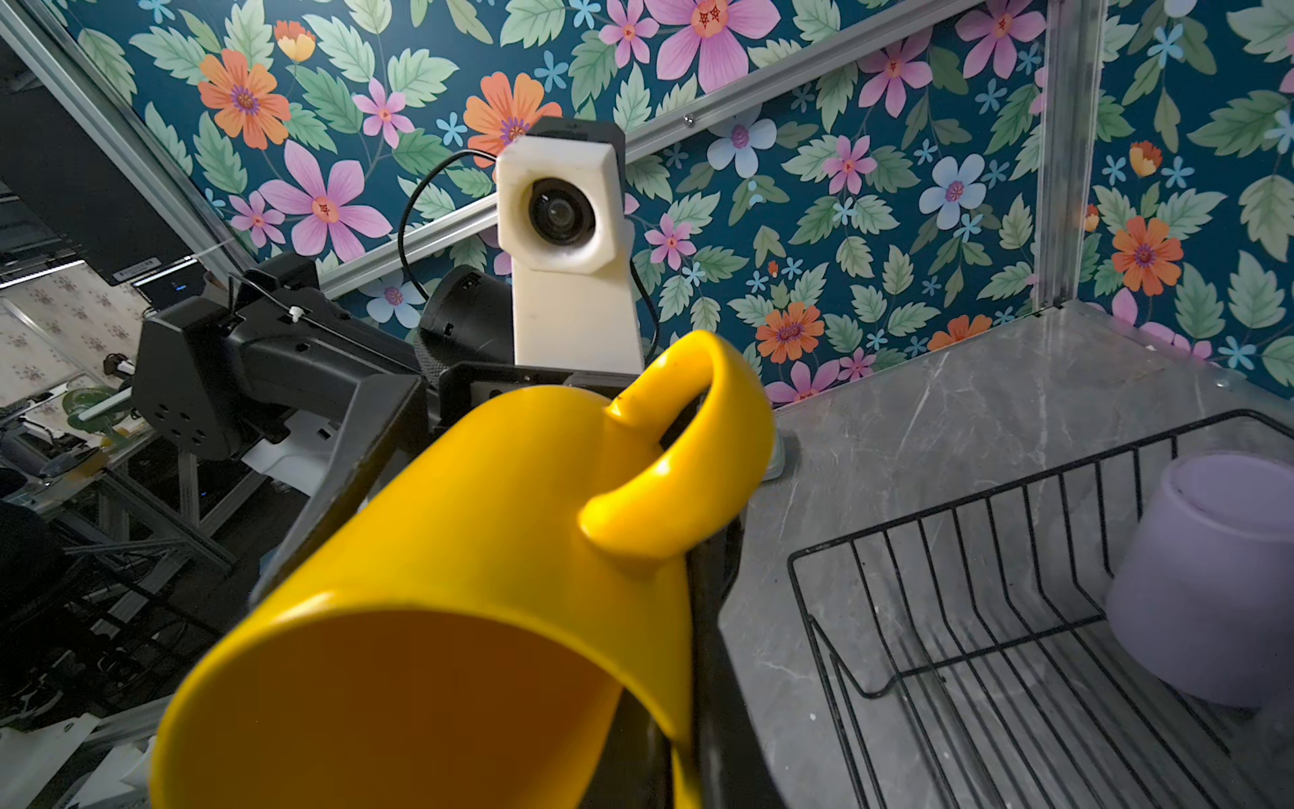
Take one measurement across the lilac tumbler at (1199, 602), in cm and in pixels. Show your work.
Real size ≈ 14.5 cm
Edges: (1199, 454), (1199, 697)
Size in pixels = 697 - 454 = 243 px
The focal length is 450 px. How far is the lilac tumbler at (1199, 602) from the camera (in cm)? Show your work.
Distance from the camera = focal length · real size / size in pixels = 450 · 14.5 / 243 = 26.9 cm
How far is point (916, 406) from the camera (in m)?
0.585
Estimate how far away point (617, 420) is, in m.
0.097
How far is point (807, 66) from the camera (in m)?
0.508
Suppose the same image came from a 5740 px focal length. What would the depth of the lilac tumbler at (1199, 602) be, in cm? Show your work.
Distance from the camera = focal length · real size / size in pixels = 5740 · 14.5 / 243 = 342.5 cm
